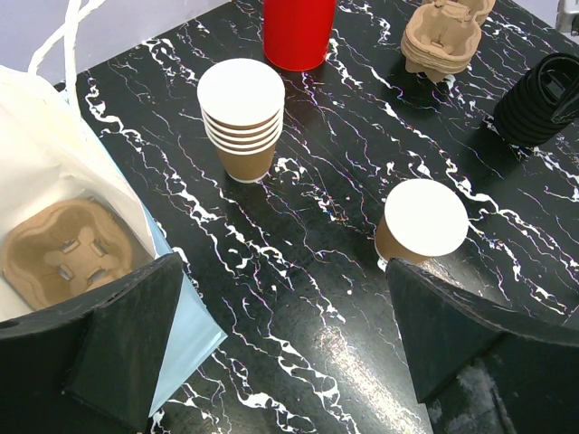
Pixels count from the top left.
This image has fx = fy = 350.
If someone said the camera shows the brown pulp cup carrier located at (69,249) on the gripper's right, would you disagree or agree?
disagree
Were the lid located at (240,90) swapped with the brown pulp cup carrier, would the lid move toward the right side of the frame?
no
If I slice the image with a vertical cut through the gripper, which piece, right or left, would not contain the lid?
right
